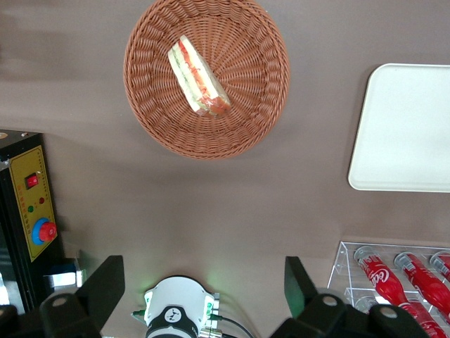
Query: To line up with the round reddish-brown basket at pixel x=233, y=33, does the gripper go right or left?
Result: Right.
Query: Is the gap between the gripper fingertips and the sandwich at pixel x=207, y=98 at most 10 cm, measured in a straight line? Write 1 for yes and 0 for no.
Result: 0
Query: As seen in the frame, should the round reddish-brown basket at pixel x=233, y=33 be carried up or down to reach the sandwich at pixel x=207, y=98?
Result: Down.
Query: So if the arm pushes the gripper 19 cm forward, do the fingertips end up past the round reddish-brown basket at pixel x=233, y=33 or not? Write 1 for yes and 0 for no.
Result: 0
